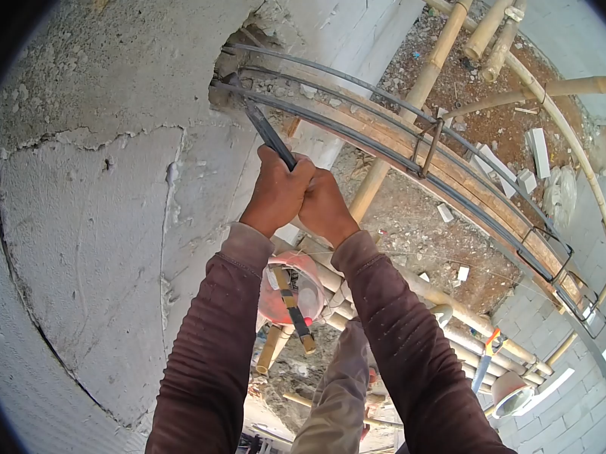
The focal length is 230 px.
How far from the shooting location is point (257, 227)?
263 mm

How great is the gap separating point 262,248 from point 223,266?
0.050 meters

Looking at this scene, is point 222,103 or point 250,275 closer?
point 250,275

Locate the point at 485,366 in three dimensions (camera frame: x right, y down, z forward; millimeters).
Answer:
(914, 690, 741)

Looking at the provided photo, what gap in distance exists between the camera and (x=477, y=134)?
1975 millimetres

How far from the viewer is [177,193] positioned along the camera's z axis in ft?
0.844

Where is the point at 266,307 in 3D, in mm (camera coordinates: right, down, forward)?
(-125, 266, 739)

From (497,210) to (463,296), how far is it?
317.3cm

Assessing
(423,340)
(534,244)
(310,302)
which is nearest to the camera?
(423,340)

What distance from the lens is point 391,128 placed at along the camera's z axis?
1.023ft

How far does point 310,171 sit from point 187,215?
0.599 feet

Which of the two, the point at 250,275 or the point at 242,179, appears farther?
the point at 242,179

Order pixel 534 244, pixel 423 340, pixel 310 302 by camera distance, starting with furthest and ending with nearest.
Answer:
pixel 310 302
pixel 534 244
pixel 423 340

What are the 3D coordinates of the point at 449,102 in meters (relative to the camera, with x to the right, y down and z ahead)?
(1.548, -1.419, 1.914)

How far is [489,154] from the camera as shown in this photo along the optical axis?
156.7cm

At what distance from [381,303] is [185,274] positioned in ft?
1.083

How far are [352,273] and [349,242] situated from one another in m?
0.040

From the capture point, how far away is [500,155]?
1898 millimetres

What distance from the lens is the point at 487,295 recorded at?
2.463 meters

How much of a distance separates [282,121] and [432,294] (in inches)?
29.78

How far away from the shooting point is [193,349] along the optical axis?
0.693ft

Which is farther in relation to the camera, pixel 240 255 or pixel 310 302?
pixel 310 302

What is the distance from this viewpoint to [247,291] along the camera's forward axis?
0.831ft
